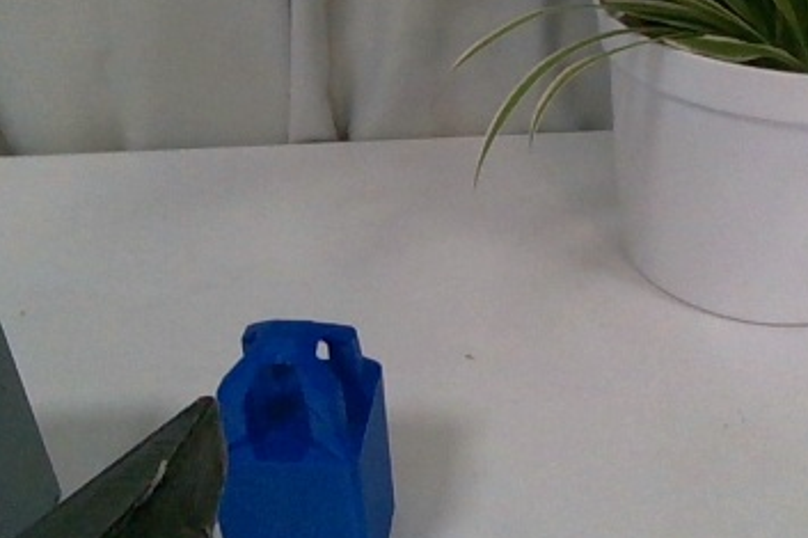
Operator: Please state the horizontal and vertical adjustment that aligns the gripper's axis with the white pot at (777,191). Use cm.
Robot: It's 9.9 cm right and 10.7 cm down.
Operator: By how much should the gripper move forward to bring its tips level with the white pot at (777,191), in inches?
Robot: Estimated 9.8 in.
